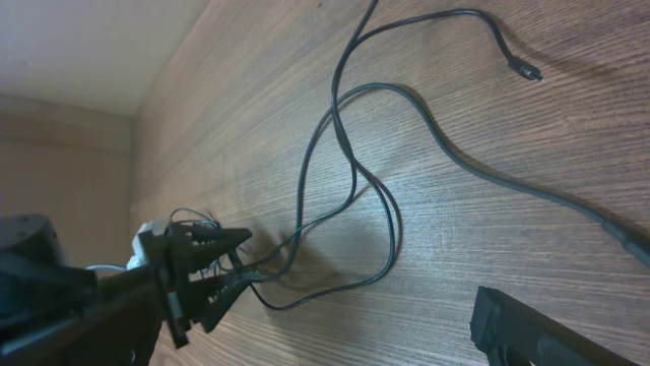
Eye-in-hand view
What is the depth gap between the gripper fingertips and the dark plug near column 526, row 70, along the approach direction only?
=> Around 0.122m.
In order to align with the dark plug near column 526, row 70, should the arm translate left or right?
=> Right.
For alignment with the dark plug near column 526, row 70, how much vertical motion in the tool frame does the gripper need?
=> 0.052m up.
